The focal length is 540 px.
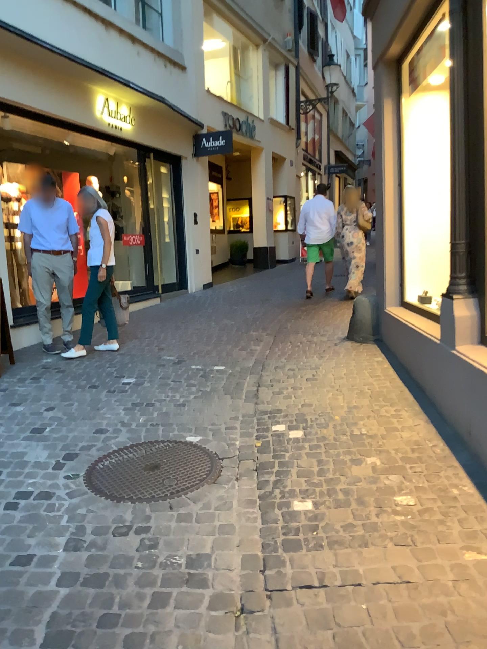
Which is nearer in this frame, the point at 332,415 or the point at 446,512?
the point at 446,512

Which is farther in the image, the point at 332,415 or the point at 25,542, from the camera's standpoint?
the point at 332,415

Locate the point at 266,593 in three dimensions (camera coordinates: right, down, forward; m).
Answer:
(0.09, 1.00, 1.95)

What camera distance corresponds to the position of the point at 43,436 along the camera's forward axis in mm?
3355

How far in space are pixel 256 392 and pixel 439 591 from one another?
233 cm

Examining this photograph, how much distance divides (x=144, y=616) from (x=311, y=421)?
1888 millimetres

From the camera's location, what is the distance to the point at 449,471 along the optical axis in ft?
8.98

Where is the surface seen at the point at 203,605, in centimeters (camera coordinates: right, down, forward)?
(-14, 101, 189)

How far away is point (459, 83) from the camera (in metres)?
3.10

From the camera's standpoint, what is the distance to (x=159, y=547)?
223 cm

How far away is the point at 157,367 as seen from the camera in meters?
4.76

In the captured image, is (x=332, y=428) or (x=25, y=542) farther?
(x=332, y=428)

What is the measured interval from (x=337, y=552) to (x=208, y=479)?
88 cm

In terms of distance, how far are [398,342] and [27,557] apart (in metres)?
3.28

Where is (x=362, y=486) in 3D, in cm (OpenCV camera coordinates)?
(59, 83, 264)

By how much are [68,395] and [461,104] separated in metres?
3.29

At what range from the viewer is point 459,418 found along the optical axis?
3.09 m

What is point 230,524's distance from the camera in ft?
7.85

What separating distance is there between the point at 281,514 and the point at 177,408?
1554 millimetres

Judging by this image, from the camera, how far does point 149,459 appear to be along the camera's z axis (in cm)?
306

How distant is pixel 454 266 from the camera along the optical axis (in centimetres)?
320
